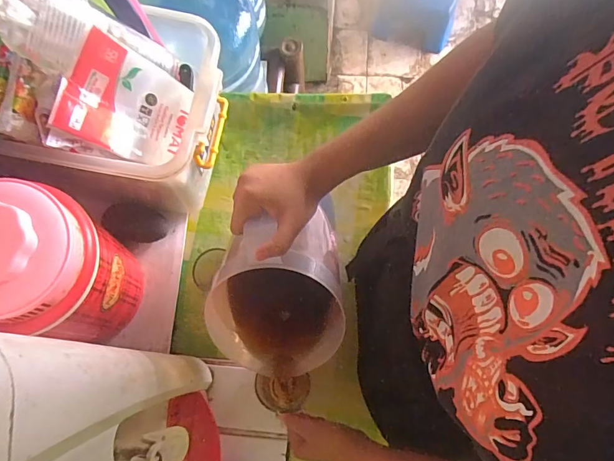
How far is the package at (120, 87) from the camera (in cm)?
52.6
